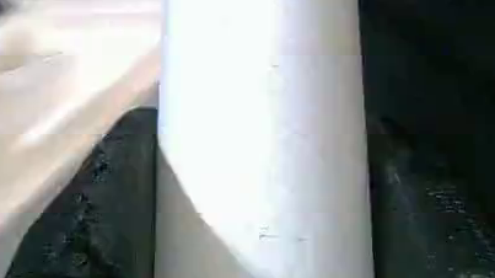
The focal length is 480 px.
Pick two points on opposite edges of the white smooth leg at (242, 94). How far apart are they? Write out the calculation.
True span: about 3.8 cm
Edges: (161, 94), (361, 94)
Span in the image = 361 - 161 = 200 px
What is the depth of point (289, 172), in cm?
7.9
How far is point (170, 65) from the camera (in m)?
0.093
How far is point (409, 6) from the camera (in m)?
0.261
